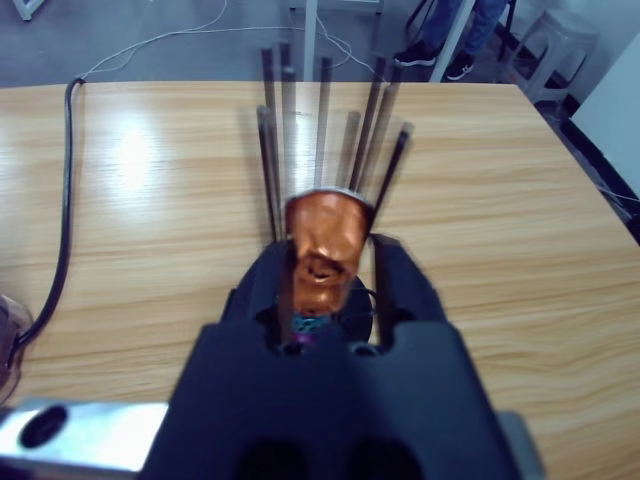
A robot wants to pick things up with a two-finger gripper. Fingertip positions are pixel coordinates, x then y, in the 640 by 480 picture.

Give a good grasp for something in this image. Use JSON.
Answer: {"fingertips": [[365, 174], [406, 187]]}

